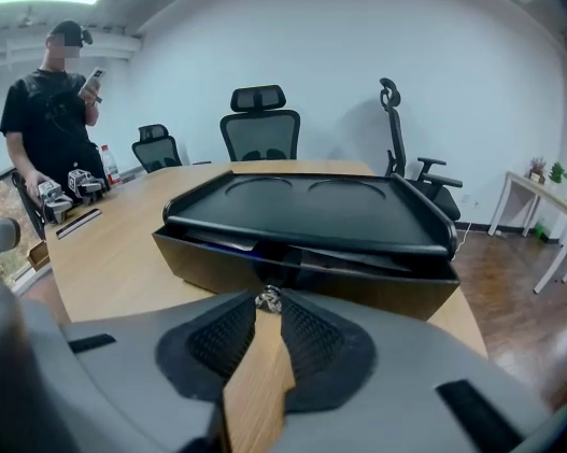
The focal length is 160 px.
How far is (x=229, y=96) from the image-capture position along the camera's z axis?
1.211 meters

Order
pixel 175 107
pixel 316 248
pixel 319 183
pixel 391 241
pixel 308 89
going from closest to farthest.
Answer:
pixel 391 241
pixel 316 248
pixel 319 183
pixel 308 89
pixel 175 107

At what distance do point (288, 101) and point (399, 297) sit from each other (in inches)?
60.07

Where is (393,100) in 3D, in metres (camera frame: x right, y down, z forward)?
(0.734, -0.783, 0.772)

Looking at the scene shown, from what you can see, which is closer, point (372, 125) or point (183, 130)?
point (372, 125)

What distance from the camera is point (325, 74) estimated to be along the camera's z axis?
96.5 centimetres

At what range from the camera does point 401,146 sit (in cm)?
86.0

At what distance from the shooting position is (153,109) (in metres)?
1.399

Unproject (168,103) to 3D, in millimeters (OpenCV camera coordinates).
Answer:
(-1361, -1463, 1337)

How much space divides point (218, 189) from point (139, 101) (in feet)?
9.209

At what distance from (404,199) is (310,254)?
4.86 inches

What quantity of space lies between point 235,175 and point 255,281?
175 mm

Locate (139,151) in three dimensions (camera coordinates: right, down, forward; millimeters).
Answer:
(-1347, -690, 1080)

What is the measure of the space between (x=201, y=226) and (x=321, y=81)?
149.5 cm

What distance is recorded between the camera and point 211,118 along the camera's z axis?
4.495 ft

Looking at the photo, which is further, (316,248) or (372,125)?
(372,125)

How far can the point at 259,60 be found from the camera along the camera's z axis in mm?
980

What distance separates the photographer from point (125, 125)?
1.608 metres

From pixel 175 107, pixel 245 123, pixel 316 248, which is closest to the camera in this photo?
pixel 316 248

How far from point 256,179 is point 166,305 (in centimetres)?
19.0

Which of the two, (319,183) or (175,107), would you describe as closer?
(319,183)

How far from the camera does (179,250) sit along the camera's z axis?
0.125 m

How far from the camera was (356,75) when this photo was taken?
0.913 metres
